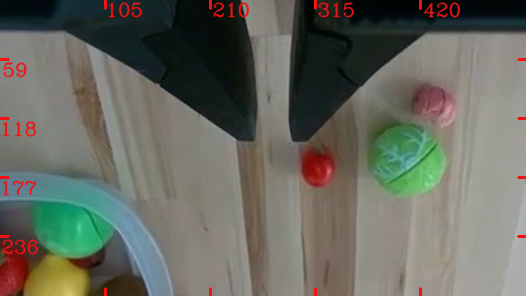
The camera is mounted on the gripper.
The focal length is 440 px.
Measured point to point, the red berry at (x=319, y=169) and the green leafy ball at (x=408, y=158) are 0.060 meters apart.
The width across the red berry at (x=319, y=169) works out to 0.023 meters.
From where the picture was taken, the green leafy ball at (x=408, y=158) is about 0.279 meters away.
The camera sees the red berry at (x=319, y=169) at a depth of 0.301 meters.
